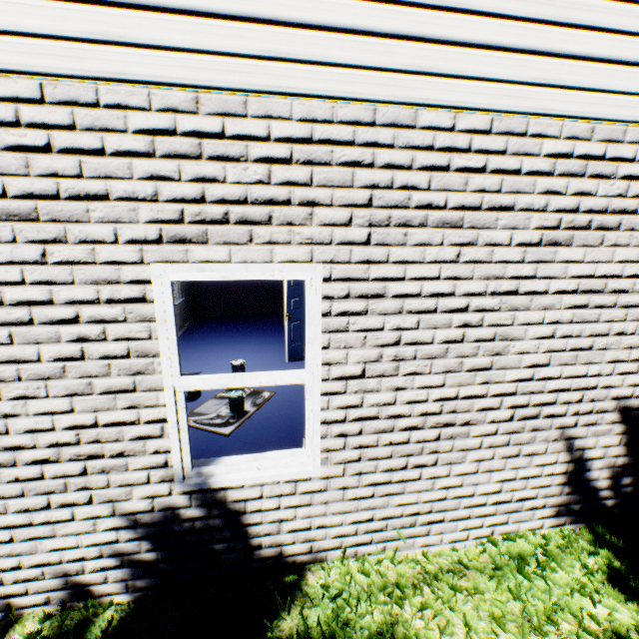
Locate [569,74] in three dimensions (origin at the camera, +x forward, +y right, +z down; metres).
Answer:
(2.05, 1.61, -1.57)

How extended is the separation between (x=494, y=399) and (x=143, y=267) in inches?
107

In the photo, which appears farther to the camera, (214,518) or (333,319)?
(214,518)

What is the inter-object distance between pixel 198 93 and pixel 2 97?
0.96 metres

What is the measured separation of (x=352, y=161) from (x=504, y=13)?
1242mm

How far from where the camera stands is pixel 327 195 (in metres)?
1.98

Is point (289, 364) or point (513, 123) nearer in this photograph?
point (513, 123)

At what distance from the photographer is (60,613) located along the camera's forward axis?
232 centimetres

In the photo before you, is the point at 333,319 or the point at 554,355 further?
the point at 554,355

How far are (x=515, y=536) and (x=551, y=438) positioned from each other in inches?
38.3

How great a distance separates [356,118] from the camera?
1.91 m

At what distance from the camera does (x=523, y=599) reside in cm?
240

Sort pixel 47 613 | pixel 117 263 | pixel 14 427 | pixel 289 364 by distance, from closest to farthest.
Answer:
pixel 117 263, pixel 14 427, pixel 47 613, pixel 289 364

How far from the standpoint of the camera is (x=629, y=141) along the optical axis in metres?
2.23

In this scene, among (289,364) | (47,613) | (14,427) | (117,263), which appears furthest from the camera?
(289,364)

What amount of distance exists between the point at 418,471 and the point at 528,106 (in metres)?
2.72

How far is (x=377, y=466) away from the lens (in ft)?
8.27

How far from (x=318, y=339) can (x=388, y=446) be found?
1064mm

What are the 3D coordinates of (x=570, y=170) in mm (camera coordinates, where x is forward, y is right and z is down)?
(2205, 1733, -1030)

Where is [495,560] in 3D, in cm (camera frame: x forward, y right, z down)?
(267, 147, 202)

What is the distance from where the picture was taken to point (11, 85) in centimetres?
161

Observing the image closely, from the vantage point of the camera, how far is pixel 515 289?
7.72 feet

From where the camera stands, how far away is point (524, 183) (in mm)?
2174
